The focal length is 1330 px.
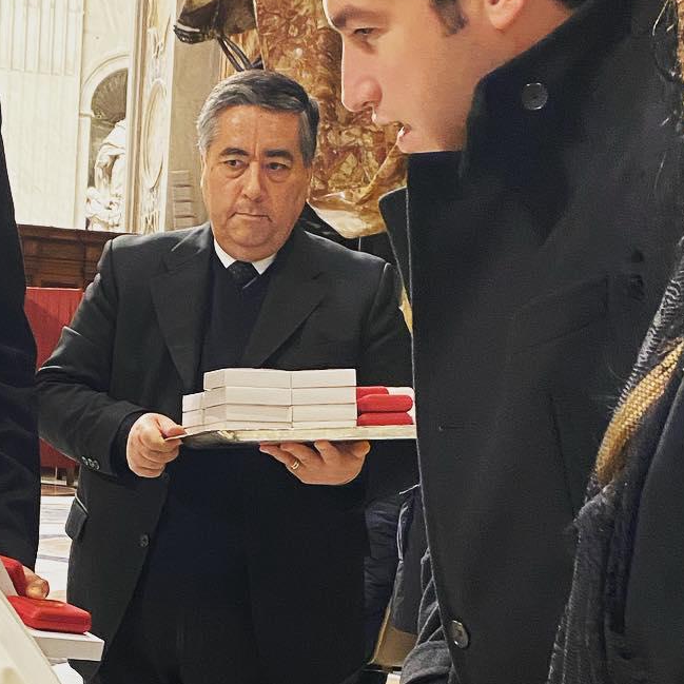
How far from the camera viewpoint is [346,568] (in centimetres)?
261

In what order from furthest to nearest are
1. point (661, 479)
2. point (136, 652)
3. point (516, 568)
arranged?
point (136, 652) → point (516, 568) → point (661, 479)

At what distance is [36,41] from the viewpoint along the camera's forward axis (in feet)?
55.4

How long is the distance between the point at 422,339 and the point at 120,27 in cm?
1669

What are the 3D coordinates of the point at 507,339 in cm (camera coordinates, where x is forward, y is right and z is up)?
(130, 16, 0)

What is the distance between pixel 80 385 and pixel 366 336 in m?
0.62

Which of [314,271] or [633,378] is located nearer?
[633,378]

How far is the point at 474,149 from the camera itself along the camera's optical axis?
132cm

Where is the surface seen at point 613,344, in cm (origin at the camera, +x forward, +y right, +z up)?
(126, 25, 0)

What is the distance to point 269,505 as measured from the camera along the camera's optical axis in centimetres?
257

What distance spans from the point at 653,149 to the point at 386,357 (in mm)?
1561

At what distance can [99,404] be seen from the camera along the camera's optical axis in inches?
106

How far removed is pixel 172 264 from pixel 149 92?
604 centimetres

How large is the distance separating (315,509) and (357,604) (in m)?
0.22

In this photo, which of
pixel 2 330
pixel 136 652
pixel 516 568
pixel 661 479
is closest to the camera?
pixel 661 479

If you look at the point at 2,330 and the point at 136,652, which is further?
the point at 136,652

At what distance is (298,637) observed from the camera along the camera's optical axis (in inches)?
99.7

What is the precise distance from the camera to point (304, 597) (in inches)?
100

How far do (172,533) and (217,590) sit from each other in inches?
5.7

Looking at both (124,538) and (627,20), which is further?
(124,538)

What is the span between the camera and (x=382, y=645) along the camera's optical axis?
4.27m

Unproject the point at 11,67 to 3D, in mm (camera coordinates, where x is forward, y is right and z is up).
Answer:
(16715, -4167, 3453)

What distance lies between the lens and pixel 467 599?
131 centimetres
